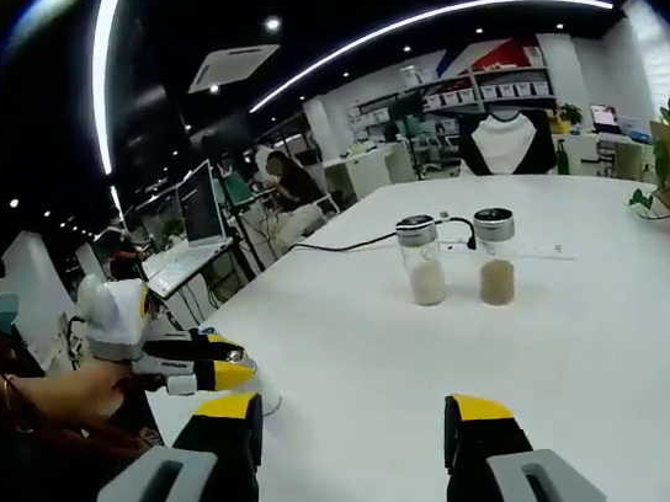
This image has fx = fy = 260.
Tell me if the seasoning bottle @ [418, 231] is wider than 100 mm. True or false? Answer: False
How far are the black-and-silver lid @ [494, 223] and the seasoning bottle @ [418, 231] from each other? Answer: 97 mm
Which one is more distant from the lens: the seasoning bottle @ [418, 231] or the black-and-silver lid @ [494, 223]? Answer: The seasoning bottle
